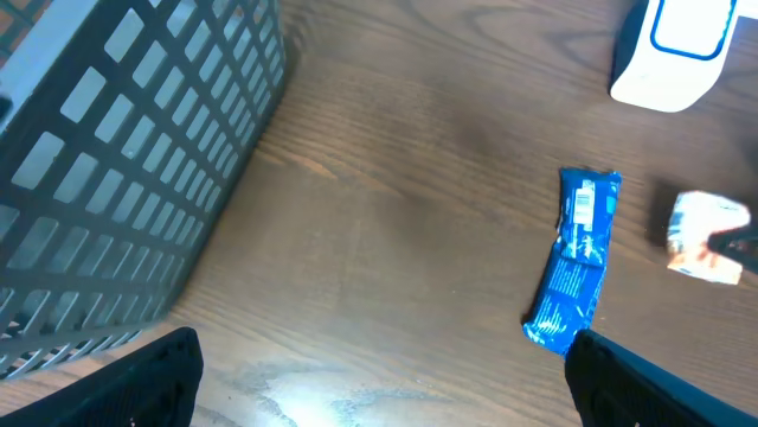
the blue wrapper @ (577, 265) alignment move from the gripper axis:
right: 192 millimeters, down: 138 millimeters
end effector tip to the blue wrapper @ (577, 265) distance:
340 millimeters
